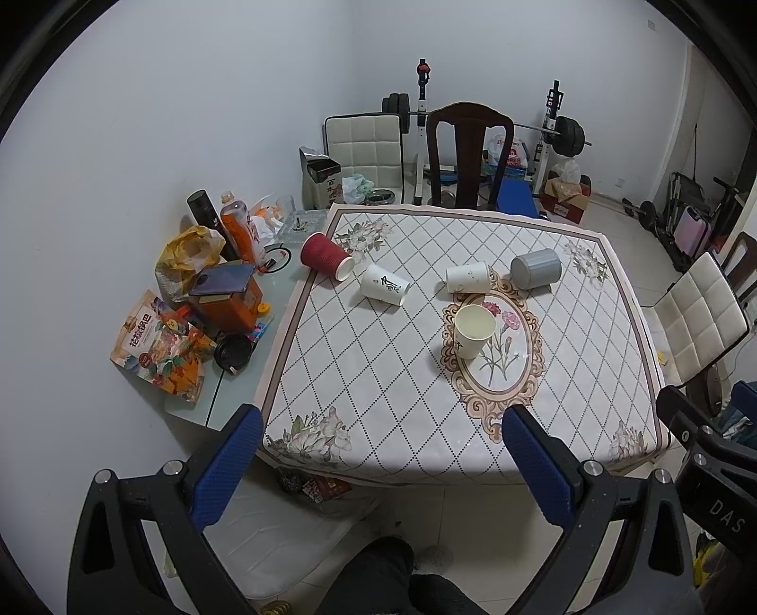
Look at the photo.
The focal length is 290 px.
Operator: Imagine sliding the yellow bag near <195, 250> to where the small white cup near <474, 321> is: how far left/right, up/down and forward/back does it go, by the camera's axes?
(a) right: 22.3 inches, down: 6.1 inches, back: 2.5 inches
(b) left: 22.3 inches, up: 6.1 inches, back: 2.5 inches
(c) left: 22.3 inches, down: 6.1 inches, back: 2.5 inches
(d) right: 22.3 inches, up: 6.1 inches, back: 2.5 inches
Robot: a
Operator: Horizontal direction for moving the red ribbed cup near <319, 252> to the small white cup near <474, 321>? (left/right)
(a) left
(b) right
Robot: b
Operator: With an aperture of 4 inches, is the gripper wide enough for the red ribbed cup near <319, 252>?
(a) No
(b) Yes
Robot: b
